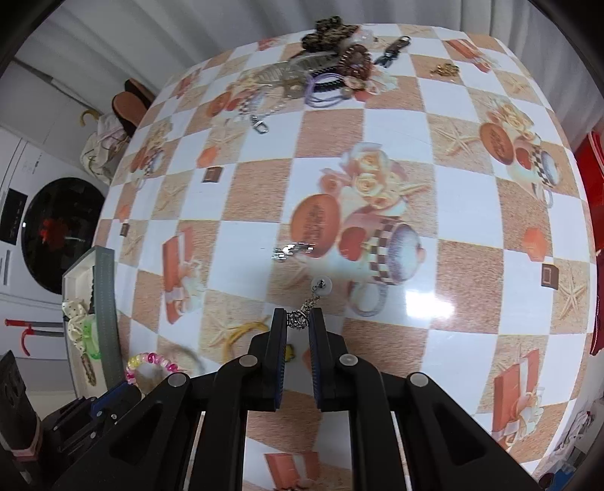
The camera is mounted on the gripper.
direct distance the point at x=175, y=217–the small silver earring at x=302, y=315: 20.1 centimetres
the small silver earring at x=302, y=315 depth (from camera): 13.2 centimetres
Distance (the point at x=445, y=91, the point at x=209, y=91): 34.6 centimetres
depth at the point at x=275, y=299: 18.4 centimetres
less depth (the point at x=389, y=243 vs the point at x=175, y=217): the point at x=389, y=243
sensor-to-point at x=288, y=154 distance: 21.0 centimetres
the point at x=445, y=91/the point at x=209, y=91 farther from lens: the point at x=209, y=91
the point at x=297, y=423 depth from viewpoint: 15.6 centimetres
